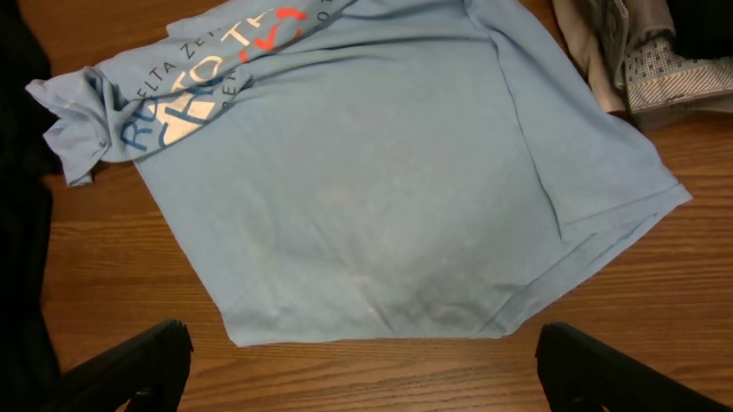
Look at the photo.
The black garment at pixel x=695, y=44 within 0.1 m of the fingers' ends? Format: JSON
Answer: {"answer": false}
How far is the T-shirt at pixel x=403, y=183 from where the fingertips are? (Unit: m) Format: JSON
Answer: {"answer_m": 0.282}
